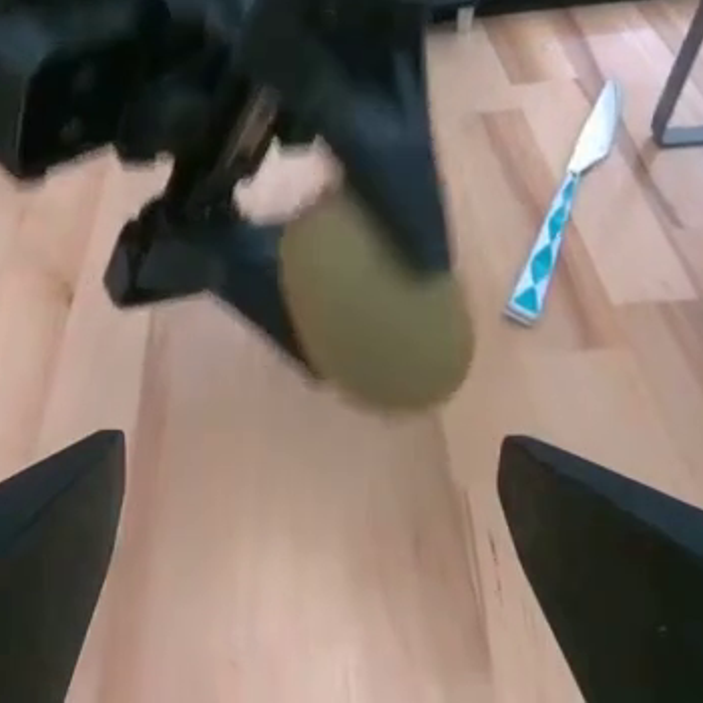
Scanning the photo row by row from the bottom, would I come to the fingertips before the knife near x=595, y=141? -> Yes.
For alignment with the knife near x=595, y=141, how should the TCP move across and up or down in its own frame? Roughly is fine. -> 19 cm right; 3 cm up.
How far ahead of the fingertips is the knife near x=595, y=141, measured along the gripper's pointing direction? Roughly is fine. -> 31 cm.
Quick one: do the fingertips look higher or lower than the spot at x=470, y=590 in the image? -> Higher.
